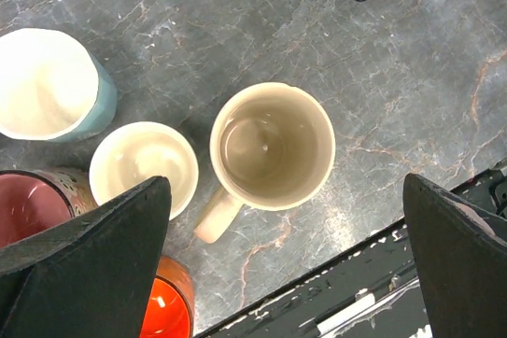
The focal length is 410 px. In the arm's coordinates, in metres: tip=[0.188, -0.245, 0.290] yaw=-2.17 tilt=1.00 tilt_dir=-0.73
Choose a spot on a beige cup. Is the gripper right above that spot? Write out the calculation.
Beige cup: pixel (271, 137)
Going straight down, the gripper lands at: (234, 179)
Gap right in the image ≈ 0.038 m
Gap up in the image ≈ 0.043 m
Image right, in the arm's axes = (cos(yaw), sin(yaw)) = (cos(-2.17), sin(-2.17)) = (-0.564, -0.826)
Image up, in the arm's axes = (-sin(yaw), cos(yaw)) = (0.826, -0.564)
Move = gap right × image right + gap up × image up = 0.038 × (-0.564, -0.826) + 0.043 × (0.826, -0.564) = (0.014, -0.056) m
Goal = tip + move = (0.188, -0.245) + (0.014, -0.056) = (0.202, -0.301) m
Length of the move = √(0.014² + (-0.056)²) = 0.058 m
Lined up (within 0.02 m)? 0.058 ≥ 0.02, so no
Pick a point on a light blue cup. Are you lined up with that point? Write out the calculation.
Light blue cup: pixel (40, 86)
Going straight down, the gripper lands at: (234, 179)
Gap right in the image ≈ -0.178 m
Gap up in the image ≈ 0.085 m
Image right, in the arm's axes = (cos(yaw), sin(yaw)) = (cos(-2.17), sin(-2.17)) = (-0.564, -0.826)
Image up, in the arm's axes = (-sin(yaw), cos(yaw)) = (0.826, -0.564)
Move = gap right × image right + gap up × image up = -0.178 × (-0.564, -0.826) + 0.085 × (0.826, -0.564) = (0.171, 0.099) m
Goal = tip + move = (0.188, -0.245) + (0.171, 0.099) = (0.359, -0.146) m
Length of the move = √(0.171² + 0.099²) = 0.198 m
Lined up (within 0.02 m)? 0.198 ≥ 0.02, so no
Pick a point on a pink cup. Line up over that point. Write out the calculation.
Pink cup: pixel (18, 203)
Going straight down, the gripper lands at: (234, 179)
Gap right in the image ≈ -0.197 m
Gap up in the image ≈ -0.021 m
Image right, in the arm's axes = (cos(yaw), sin(yaw)) = (cos(-2.17), sin(-2.17)) = (-0.564, -0.826)
Image up, in the arm's axes = (-sin(yaw), cos(yaw)) = (0.826, -0.564)
Move = gap right × image right + gap up × image up = -0.197 × (-0.564, -0.826) + (-0.021) × (0.826, -0.564) = (0.094, 0.175) m
Goal = tip + move = (0.188, -0.245) + (0.094, 0.175) = (0.282, -0.070) m
Length of the move = √(0.094² + 0.175²) = 0.199 m
Lined up before the move (within 0.02 m)? 0.199 ≥ 0.02, so no
